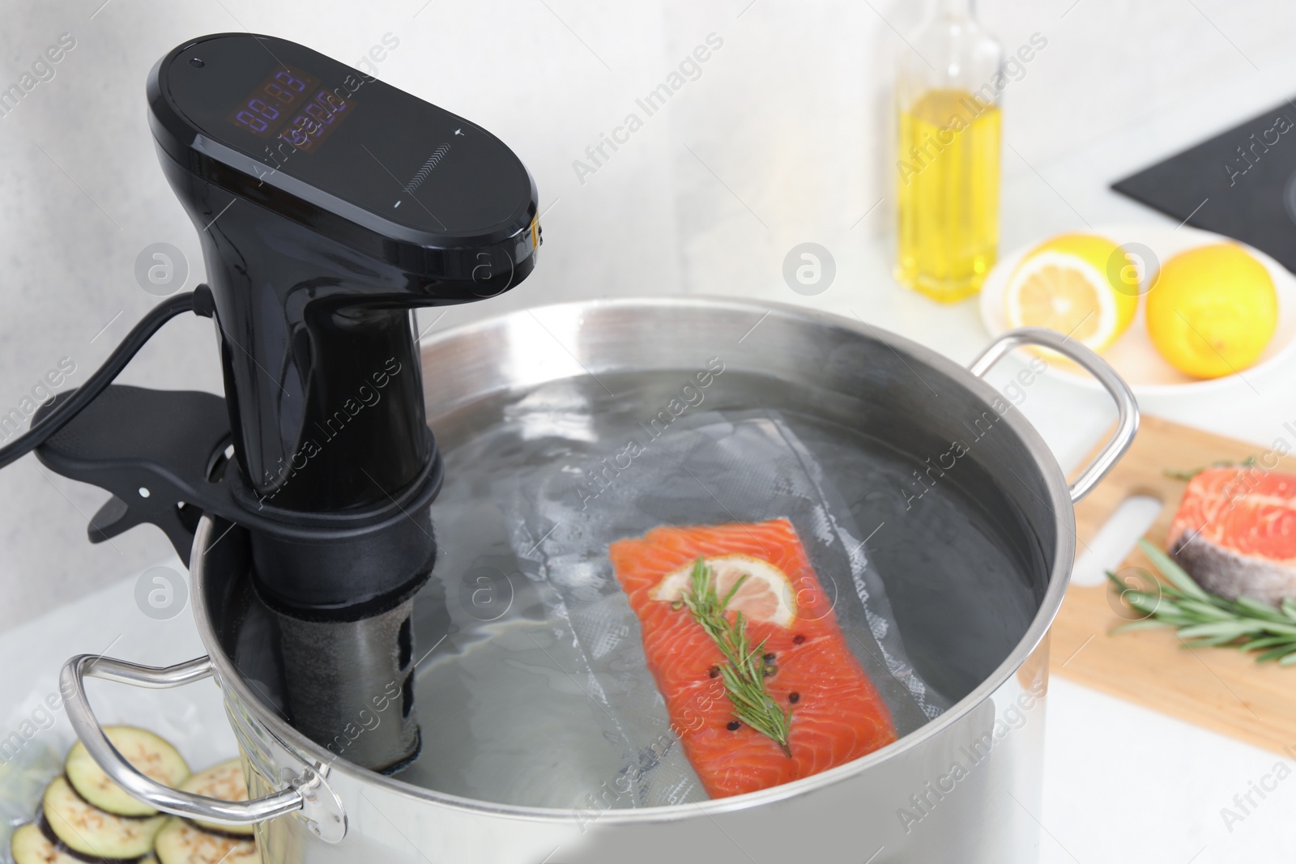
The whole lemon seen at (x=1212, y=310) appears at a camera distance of 121.3 cm.
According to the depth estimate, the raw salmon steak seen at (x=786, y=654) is 84.9 cm from the camera.
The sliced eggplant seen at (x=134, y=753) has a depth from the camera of 99.4 cm.
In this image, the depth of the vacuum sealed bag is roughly 86.7 cm.
